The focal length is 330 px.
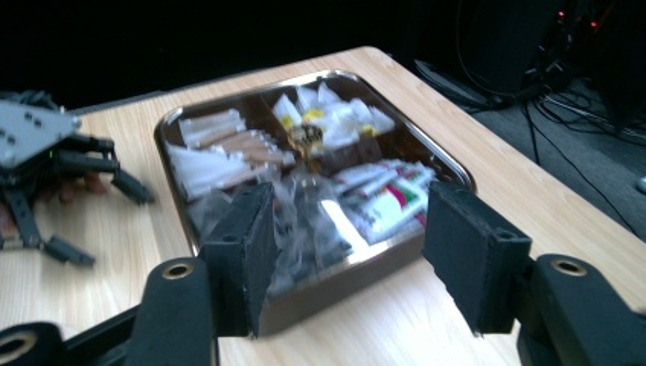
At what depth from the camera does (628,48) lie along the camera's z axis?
5.140 ft

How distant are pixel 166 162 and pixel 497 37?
1.72 m

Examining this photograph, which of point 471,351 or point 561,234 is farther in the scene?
point 561,234

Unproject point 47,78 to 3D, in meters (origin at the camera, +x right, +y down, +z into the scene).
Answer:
(-0.753, -0.286, 0.902)

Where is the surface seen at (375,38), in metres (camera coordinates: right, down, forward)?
(0.245, -0.664, 1.526)

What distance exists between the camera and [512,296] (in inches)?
2.64

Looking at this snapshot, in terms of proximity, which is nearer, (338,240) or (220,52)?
(338,240)

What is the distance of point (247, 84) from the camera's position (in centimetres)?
51.4

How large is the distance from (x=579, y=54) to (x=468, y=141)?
73.85 inches

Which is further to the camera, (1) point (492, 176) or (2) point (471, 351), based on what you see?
(1) point (492, 176)

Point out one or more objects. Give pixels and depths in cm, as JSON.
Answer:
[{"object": "tray", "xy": [448, 163], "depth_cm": 32.4}]

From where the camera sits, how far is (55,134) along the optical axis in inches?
10.18

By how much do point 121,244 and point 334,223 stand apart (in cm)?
21.0

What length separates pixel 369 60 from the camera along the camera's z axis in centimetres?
58.5

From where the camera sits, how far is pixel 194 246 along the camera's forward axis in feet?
0.82

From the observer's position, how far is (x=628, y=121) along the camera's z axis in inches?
60.00

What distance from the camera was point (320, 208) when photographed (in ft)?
0.94

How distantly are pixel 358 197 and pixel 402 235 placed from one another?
62 millimetres
